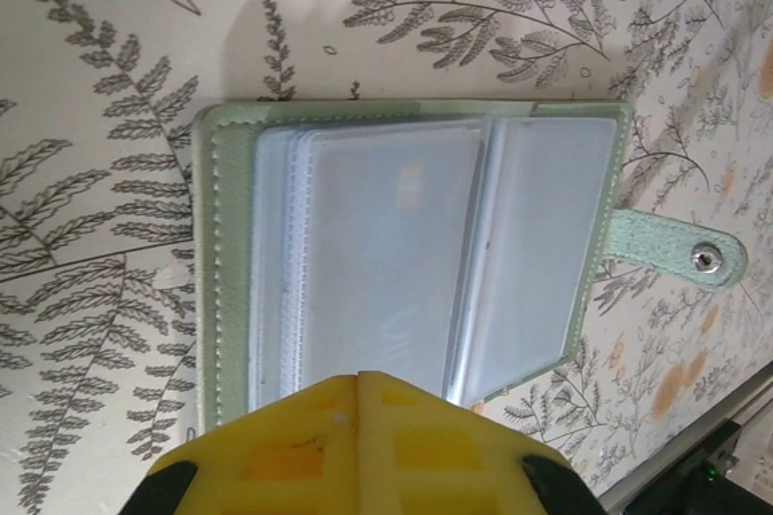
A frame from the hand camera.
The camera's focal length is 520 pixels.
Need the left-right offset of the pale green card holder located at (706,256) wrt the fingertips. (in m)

The left/right displacement of the pale green card holder located at (706,256) relative to the tool tip is 0.128 m right.

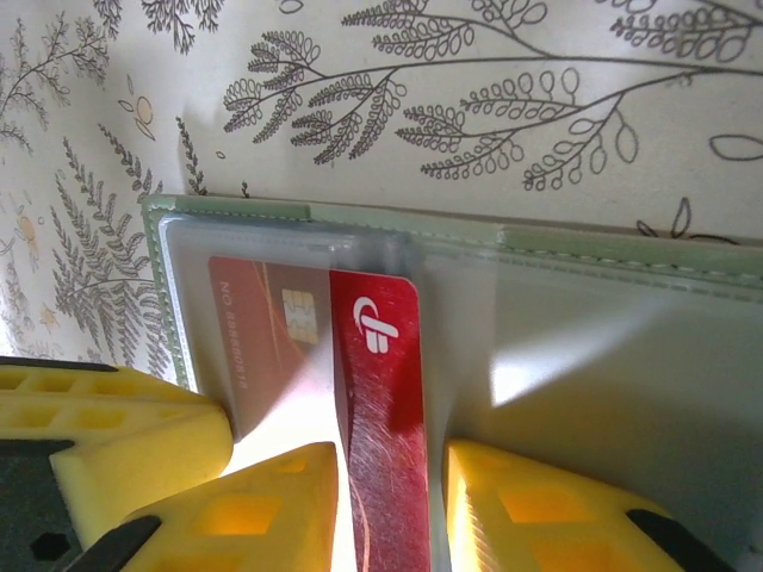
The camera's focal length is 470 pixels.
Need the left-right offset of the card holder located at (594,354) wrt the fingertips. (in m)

The left/right displacement of the card holder located at (594,354) relative to the tool tip is 0.031 m right.

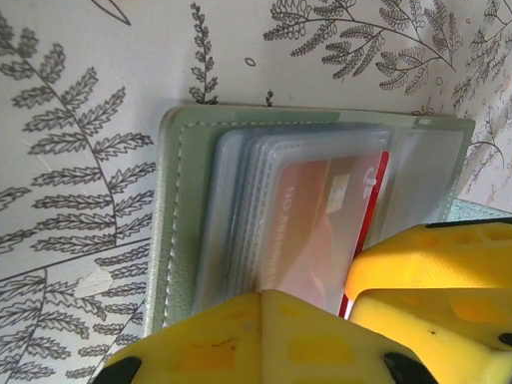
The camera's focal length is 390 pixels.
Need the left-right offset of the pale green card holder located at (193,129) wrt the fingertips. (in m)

The left/right displacement of the pale green card holder located at (193,129) relative to the tool tip is 0.014 m left.

